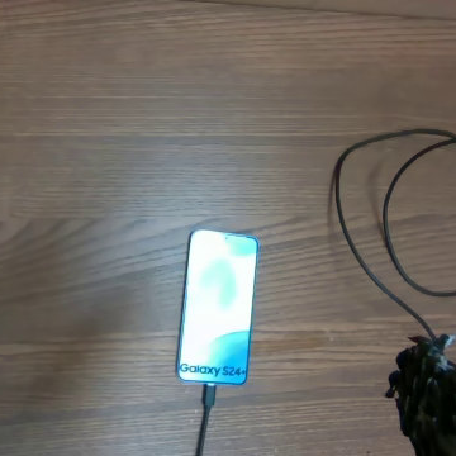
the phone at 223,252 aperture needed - 7.4 centimeters
